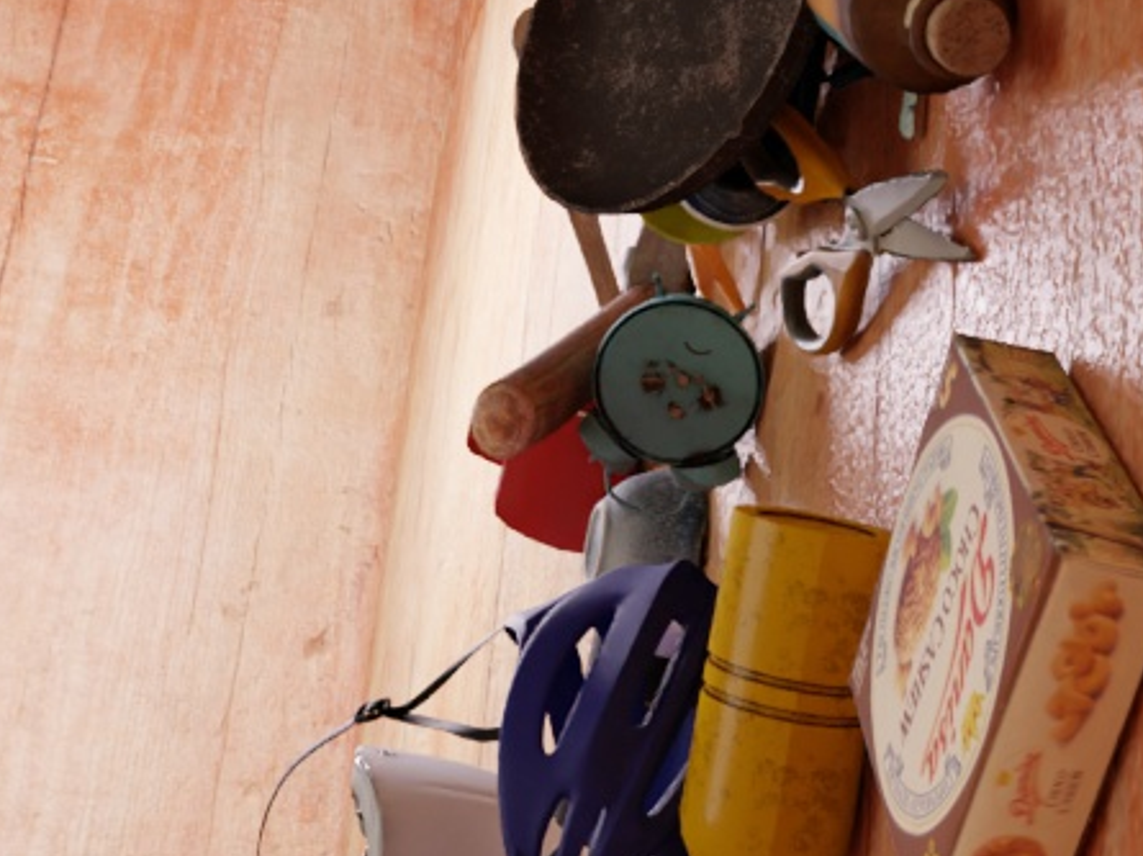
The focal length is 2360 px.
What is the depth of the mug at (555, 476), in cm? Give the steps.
Endpoints: (583, 418), (511, 530)
Actual size ≈ 8.5 cm
Size in the image = √((583 - 511)² + (530 - 418)²) = 133 px
Depth = focal length × actual size / size in the image = 2360 × 8.5 / 133 = 150.8 cm
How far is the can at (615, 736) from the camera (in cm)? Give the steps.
Endpoints: (616, 591), (589, 855)
Actual size ≈ 14.7 cm
Size in the image = √((616 - 589)² + (855 - 591)²) = 265 px
Depth = focal length × actual size / size in the image = 2360 × 14.7 / 265 = 130.9 cm
